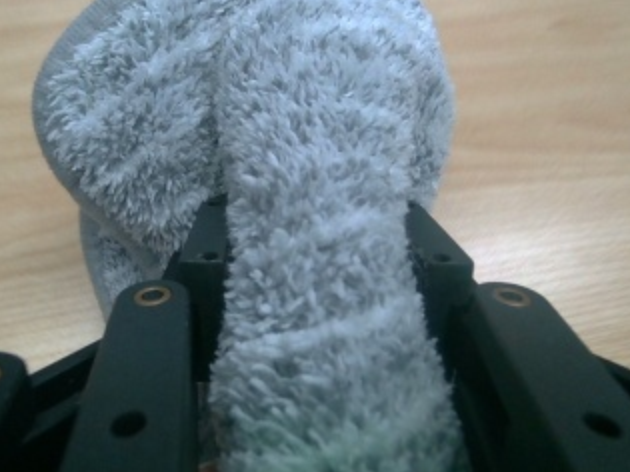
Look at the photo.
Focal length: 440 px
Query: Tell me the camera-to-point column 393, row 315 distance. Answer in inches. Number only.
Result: 2.7
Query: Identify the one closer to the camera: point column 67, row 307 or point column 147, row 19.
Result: point column 147, row 19
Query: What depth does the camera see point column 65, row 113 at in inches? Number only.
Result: 3.5
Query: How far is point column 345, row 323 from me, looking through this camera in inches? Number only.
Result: 2.6
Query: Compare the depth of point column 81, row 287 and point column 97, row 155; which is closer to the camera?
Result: point column 97, row 155
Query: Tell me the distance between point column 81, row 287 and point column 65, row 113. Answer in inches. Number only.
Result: 2.7
